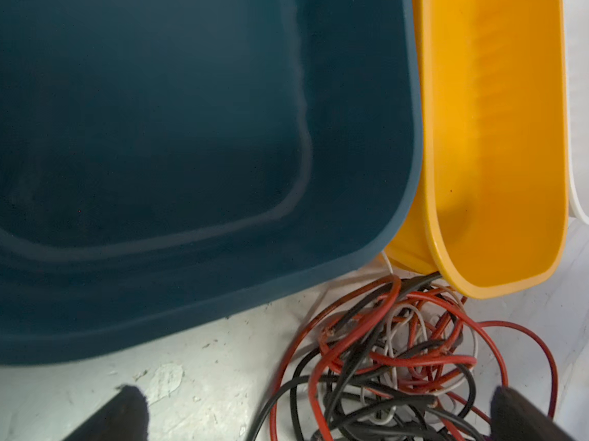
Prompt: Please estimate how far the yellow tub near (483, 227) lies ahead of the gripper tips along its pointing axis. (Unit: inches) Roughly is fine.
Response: 7 inches

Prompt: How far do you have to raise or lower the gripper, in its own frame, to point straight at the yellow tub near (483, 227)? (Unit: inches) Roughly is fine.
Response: 2 inches down

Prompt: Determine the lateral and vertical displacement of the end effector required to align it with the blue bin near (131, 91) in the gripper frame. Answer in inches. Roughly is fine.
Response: 3 inches left, 3 inches up

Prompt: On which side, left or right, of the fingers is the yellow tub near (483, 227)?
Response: right

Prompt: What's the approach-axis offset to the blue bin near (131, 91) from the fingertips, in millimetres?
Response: 78 millimetres

